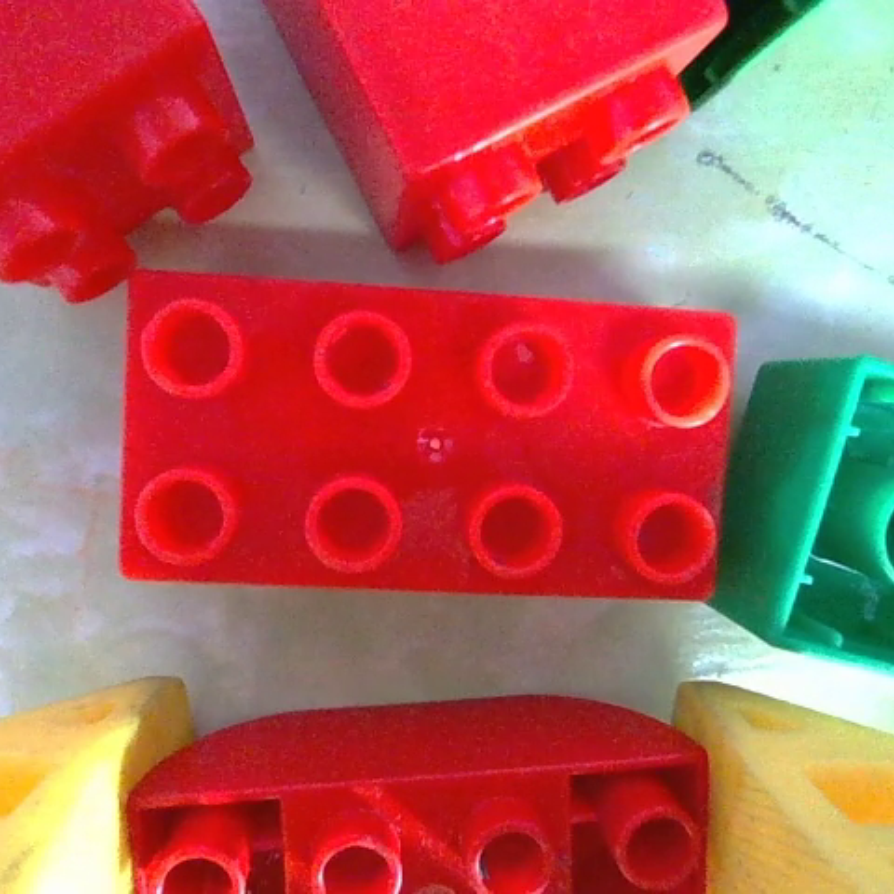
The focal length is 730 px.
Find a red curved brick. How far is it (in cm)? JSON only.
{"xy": [418, 772], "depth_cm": 7.0}
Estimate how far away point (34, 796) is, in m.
0.063
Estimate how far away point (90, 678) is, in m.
0.094
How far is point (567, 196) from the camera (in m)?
0.086
